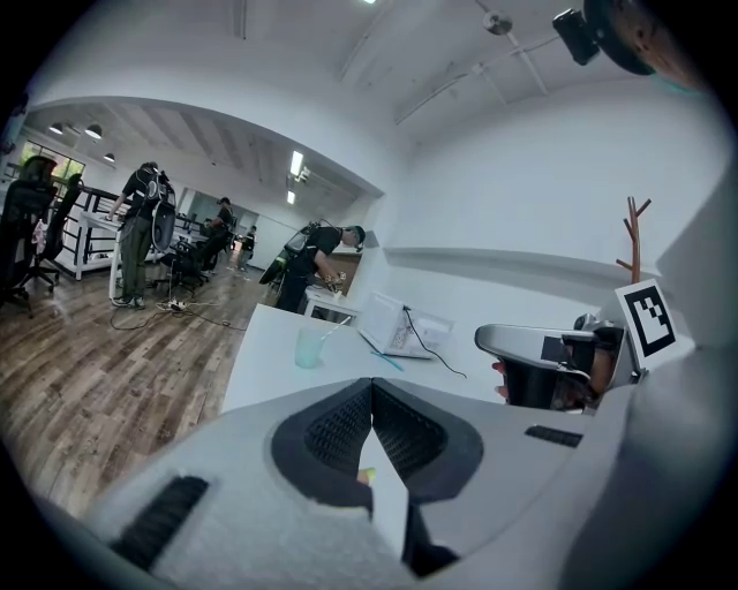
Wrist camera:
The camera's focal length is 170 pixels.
the point at [471, 201]-the point at [422, 182] closer to camera	the point at [471, 201]
the point at [456, 254] depth value	123cm
Euclidean the point at [368, 143]–the point at [471, 201]	144cm
